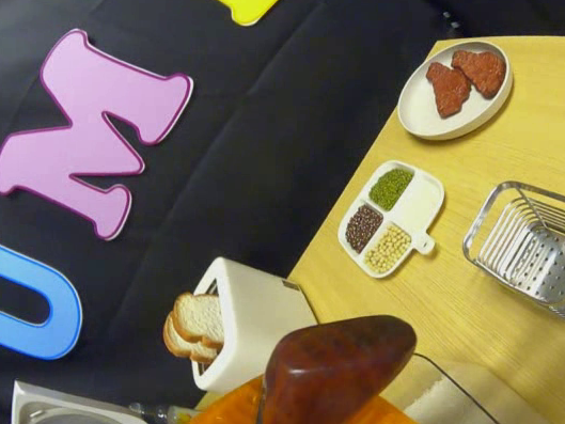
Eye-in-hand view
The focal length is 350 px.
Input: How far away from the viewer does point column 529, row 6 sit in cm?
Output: 49.2 cm from the camera.
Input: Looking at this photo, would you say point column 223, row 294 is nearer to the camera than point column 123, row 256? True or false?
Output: true
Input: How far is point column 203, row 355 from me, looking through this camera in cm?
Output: Approximately 38.0 cm.
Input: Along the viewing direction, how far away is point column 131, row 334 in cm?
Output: Estimated at 64.0 cm.
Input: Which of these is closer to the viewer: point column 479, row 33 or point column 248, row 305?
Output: Point column 248, row 305, by the look of it.
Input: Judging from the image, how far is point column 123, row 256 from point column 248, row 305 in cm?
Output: roughly 33.2 cm
